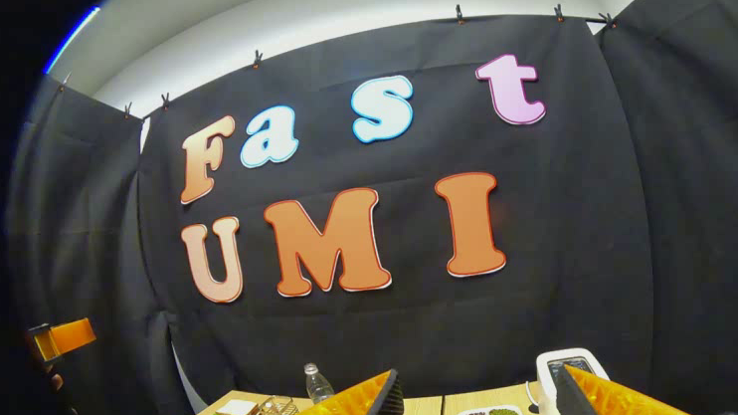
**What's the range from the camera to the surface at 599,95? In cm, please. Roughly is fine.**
75 cm.

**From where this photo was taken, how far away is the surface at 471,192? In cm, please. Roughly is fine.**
81 cm.

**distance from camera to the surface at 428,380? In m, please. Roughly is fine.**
0.78 m.

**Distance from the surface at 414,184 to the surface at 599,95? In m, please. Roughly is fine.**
0.68 m.

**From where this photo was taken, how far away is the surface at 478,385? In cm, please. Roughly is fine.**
74 cm.

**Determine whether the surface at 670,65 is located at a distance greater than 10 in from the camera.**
Yes.

